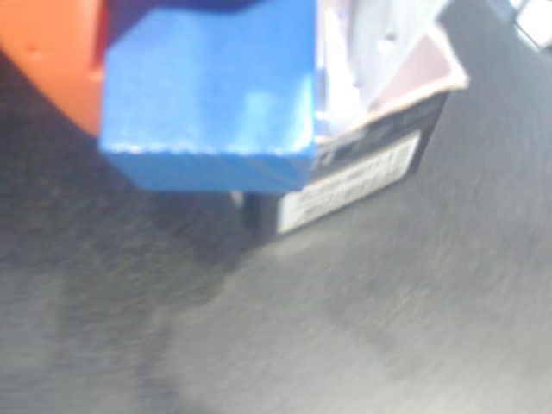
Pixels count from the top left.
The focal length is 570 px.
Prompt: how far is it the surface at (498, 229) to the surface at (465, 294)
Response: roughly 2.6 cm

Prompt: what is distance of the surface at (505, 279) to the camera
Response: roughly 17.9 cm

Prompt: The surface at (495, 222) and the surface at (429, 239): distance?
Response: roughly 2.4 cm

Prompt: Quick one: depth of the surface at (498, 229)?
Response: roughly 18.6 cm

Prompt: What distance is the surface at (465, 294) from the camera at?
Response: roughly 17.6 cm

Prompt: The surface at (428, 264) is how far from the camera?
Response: roughly 18.1 cm

